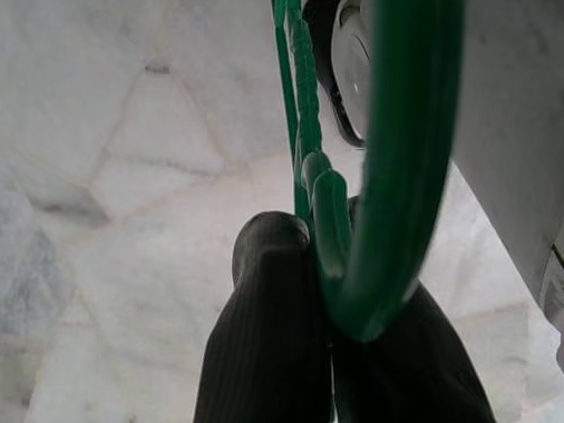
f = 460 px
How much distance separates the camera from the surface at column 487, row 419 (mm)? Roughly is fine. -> 62 mm
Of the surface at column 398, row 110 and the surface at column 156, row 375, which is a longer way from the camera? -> the surface at column 156, row 375
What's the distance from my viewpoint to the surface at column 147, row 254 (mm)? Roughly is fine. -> 685 mm
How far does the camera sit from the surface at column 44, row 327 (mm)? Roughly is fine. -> 740 mm
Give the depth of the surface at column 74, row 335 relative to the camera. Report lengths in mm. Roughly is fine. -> 745 mm
